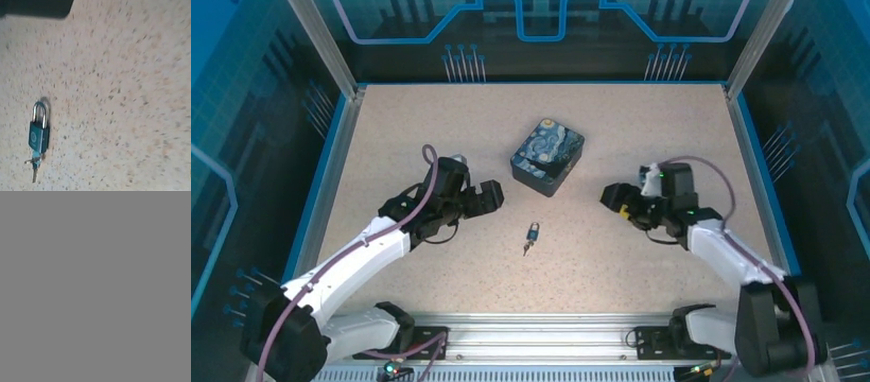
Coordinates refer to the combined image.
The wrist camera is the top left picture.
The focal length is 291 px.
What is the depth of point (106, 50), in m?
0.223
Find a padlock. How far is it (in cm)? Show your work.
Pixel: (39, 134)
Edge pixels: (37, 151), (41, 102)
Span in pixels = sqrt((41 - 37)^2 + (151 - 102)^2) = 49 px
True span ≈ 4.7 cm
Depth = focal length * true span / span in pixels = 291 * 4.7 / 49 = 27.9 cm
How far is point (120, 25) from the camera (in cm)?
21.3
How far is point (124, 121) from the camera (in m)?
0.211
